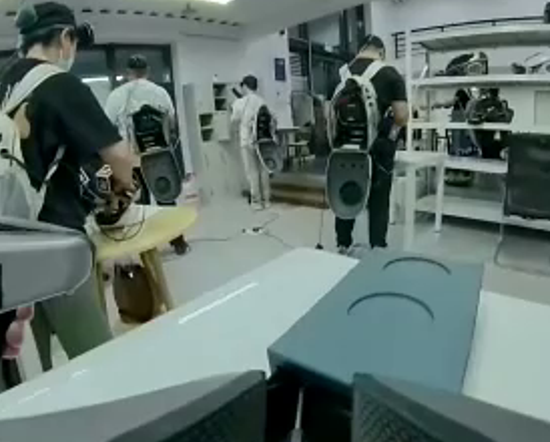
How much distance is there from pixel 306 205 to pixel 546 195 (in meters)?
2.865

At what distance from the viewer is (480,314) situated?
34.0cm

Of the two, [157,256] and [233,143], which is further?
[233,143]

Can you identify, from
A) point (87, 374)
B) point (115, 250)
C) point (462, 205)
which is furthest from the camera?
point (462, 205)

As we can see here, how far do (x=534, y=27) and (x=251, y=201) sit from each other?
3756 mm

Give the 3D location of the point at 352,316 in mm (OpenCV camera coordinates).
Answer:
(73, 91, 273)

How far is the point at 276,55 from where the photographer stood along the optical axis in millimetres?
5460

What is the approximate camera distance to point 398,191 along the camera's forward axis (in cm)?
313.2

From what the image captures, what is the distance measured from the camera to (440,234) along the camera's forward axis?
2.632 m

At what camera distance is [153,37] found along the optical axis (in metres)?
4.227

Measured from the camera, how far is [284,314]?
16.26 inches

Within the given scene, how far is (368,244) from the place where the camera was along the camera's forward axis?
262.6 centimetres

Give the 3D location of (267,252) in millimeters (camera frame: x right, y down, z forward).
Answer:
(-66, 278, 2710)

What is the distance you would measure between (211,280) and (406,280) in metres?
2.125

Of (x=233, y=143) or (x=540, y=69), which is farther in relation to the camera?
(x=233, y=143)

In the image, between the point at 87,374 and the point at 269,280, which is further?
the point at 269,280

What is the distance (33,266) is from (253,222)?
3.441 meters

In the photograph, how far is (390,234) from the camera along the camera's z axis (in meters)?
2.806

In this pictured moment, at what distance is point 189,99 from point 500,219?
4384mm

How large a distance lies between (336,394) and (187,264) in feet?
8.423

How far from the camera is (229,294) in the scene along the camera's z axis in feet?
1.578

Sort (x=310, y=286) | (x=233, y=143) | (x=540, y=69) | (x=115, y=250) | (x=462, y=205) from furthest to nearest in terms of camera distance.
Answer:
(x=233, y=143), (x=462, y=205), (x=540, y=69), (x=115, y=250), (x=310, y=286)

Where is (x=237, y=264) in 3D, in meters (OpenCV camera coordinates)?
(-0.315, 0.360, 2.533)
